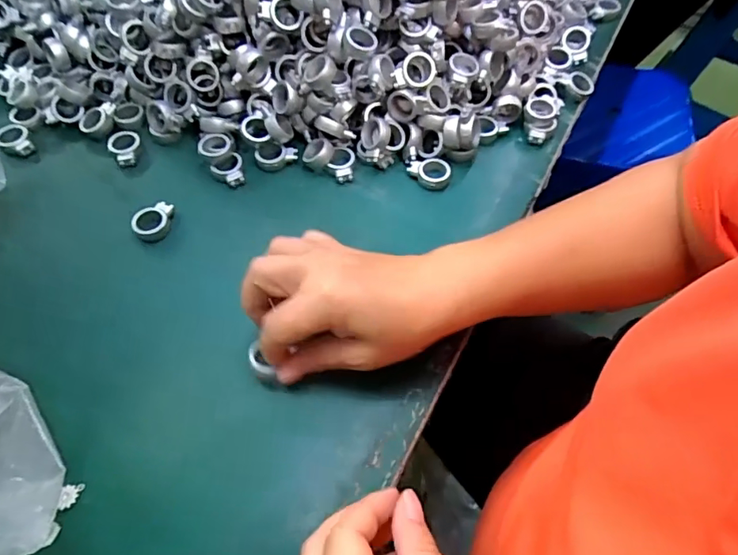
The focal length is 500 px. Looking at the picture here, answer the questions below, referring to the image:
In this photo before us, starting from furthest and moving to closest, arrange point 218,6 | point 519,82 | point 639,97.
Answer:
1. point 639,97
2. point 519,82
3. point 218,6

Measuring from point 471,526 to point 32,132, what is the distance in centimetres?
53.1

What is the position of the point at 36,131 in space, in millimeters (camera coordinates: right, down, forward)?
(-287, -126, 434)

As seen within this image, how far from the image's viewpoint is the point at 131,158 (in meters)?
0.42

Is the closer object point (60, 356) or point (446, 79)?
point (60, 356)

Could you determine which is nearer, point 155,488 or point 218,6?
point 155,488

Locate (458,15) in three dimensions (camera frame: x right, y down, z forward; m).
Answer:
(0.072, -0.208, 0.401)

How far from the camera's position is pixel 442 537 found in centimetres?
47.9

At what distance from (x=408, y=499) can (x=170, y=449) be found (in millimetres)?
152

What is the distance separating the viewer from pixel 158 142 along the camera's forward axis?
0.43m

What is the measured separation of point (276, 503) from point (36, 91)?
407mm

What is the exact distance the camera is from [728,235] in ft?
0.82

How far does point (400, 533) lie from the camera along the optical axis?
0.738ft

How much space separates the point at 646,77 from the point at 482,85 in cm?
66.6

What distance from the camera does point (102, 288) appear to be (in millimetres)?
349

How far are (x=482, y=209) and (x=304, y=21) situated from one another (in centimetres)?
20.0

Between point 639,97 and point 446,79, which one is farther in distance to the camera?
point 639,97

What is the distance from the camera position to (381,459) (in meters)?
0.29

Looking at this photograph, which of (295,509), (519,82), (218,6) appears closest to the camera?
(295,509)

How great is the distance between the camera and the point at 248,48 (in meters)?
0.40

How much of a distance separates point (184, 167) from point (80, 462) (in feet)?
0.79

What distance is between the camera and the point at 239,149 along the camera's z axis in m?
0.43

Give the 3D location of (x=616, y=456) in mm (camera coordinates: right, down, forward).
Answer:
(105, 76, 209)
